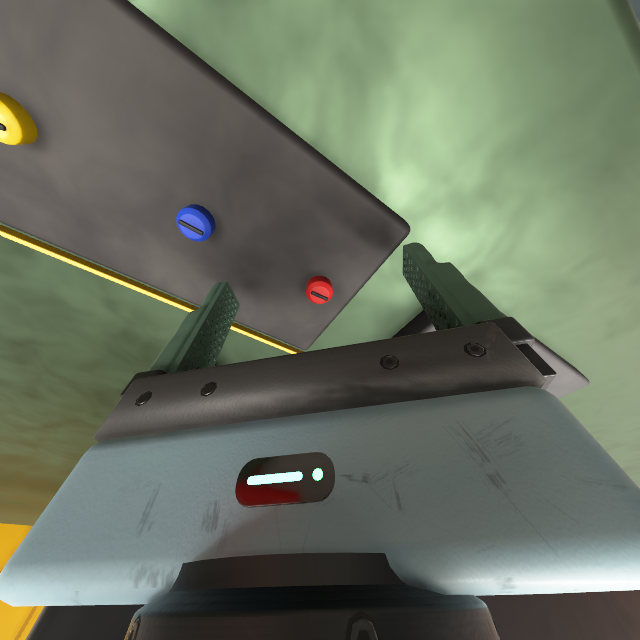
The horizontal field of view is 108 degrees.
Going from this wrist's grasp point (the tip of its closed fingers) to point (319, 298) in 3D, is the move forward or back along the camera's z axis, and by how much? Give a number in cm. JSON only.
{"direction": "forward", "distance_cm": 2.1}

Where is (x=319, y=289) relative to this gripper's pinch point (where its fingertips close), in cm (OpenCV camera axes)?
(0.3, 0.6, 1.7)

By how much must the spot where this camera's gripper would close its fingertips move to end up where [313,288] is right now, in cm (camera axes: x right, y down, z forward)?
(-0.1, 0.5, 1.6)

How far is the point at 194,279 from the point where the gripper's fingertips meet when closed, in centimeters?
9.2

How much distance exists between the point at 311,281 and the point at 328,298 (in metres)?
0.02

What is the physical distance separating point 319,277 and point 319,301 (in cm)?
1.8

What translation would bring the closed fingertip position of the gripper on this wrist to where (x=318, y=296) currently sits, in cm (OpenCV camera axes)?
(0.2, 1.0, 1.8)

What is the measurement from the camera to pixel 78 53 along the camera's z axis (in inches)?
3.99

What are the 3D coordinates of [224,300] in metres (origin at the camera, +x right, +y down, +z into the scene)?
(-0.059, -0.012, 0.143)

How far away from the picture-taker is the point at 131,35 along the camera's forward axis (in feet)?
0.32

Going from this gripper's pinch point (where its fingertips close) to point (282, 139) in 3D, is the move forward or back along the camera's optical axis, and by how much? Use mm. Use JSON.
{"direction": "back", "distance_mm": 29}

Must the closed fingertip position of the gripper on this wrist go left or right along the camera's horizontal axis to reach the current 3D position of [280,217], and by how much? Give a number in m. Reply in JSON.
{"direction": "left", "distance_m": 0.021}

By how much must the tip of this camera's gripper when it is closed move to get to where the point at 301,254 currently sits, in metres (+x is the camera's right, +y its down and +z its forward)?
(-0.009, -0.018, 0.011)

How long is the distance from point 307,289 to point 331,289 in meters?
0.02

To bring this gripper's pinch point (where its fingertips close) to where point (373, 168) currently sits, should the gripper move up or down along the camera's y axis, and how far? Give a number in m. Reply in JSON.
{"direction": "up", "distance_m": 0.068}

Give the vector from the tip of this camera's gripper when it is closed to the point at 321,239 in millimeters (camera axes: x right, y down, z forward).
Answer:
(4, -26, 5)

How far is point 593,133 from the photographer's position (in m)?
0.14

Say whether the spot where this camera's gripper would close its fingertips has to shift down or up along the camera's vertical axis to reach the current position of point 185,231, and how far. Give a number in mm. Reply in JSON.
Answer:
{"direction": "up", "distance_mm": 26}

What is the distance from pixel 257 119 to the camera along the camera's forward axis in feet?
0.38

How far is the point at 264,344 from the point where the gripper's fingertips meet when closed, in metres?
0.12
